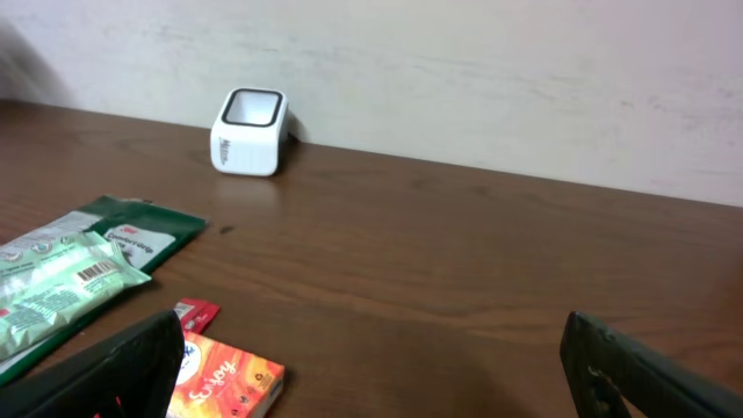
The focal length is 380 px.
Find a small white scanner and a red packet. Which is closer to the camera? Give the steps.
Small white scanner: pixel (249, 129), depth ≈ 48.2 cm
Red packet: pixel (197, 311), depth ≈ 29.7 cm
Compare the depths: 29.7 < 48.2
Closer to the camera: red packet
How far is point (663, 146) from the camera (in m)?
0.542
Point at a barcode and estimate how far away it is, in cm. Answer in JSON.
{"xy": [105, 266], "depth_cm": 29.4}
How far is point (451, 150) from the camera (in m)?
0.594
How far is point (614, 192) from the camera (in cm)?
58.0
